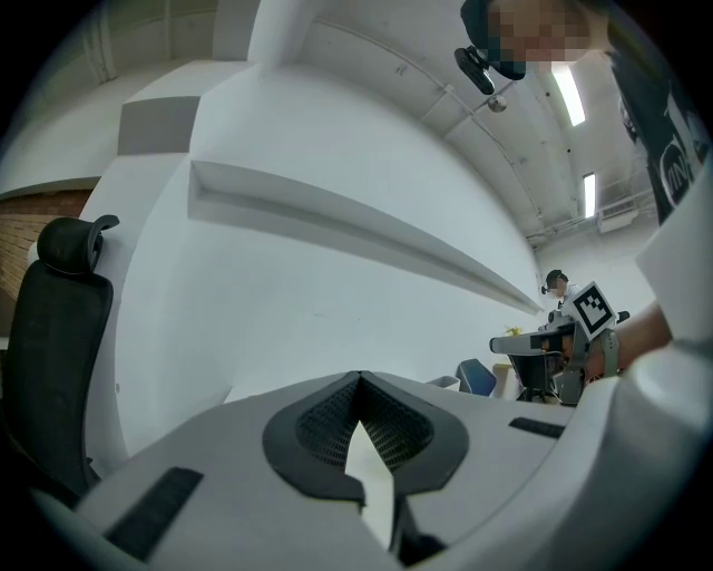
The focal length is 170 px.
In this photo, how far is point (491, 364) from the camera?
1.169 meters

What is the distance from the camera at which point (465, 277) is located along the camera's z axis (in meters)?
1.167

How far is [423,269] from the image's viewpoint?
0.960 metres

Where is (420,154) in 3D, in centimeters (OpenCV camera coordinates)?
(49.0, -98.4, 102.8)

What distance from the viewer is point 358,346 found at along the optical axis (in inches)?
27.05

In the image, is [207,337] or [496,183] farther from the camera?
[496,183]

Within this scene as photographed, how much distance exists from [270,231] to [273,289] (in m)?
0.239

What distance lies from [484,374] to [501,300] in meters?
0.961

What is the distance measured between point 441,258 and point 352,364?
0.868 metres

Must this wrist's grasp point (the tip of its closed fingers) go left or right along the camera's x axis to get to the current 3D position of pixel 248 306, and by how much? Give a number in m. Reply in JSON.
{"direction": "left", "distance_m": 0.386}

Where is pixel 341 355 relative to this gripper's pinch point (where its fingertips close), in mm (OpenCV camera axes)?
(-64, 229, 538)

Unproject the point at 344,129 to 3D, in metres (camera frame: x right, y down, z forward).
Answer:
(-0.057, -0.852, 0.725)

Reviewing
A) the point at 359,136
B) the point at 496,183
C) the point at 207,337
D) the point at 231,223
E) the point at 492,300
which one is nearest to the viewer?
the point at 207,337

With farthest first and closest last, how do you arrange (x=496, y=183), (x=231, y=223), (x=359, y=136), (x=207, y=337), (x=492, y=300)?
1. (x=496, y=183)
2. (x=492, y=300)
3. (x=359, y=136)
4. (x=231, y=223)
5. (x=207, y=337)

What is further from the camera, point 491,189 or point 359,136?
point 491,189

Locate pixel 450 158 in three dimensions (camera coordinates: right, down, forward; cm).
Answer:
(96.7, -128.5, 133.2)

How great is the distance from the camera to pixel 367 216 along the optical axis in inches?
28.39

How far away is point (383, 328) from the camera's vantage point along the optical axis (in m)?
0.756

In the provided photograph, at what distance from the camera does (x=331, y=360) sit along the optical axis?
62.6 centimetres

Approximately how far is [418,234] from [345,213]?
385 millimetres

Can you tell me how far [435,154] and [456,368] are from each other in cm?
170.5

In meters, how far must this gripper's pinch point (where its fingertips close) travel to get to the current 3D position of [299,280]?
0.578

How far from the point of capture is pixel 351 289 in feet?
2.384

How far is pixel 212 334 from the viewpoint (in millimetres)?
462

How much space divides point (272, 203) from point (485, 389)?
5.499 ft

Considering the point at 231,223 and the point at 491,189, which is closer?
the point at 231,223

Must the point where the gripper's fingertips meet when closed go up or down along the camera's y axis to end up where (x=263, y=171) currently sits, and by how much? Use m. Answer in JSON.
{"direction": "up", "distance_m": 0.460}
